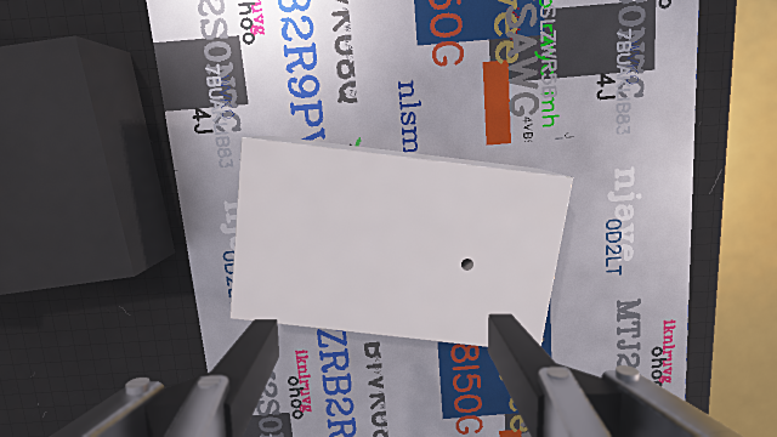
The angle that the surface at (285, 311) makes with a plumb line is 90 deg.
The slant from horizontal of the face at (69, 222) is 0 deg.
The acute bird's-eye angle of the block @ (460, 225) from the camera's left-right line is 7 deg.
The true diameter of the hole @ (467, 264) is 0.007 metres.
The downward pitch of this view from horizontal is 79 deg.
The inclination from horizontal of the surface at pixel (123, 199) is 90 deg.
